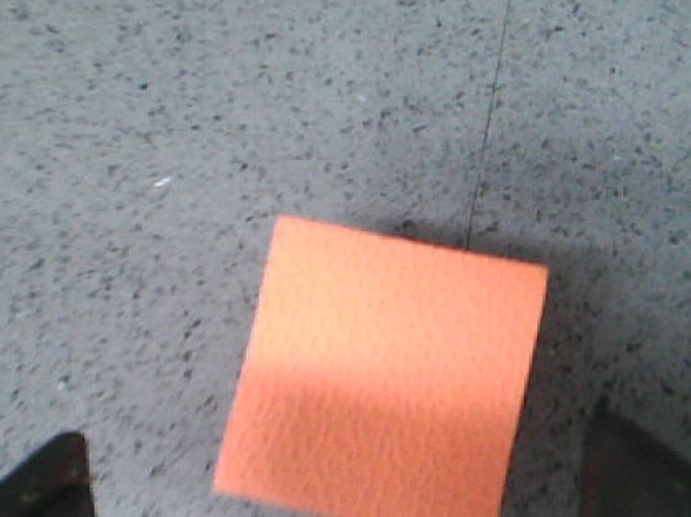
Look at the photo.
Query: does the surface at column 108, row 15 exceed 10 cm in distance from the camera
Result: yes
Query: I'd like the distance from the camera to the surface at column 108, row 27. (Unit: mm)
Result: The camera is 263 mm from the surface at column 108, row 27.
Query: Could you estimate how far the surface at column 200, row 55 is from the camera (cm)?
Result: That's 25.9 cm.
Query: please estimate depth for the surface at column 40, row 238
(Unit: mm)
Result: That's 248 mm.
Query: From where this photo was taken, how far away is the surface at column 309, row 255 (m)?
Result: 0.179 m, roughly.
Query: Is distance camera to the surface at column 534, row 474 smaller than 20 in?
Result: yes
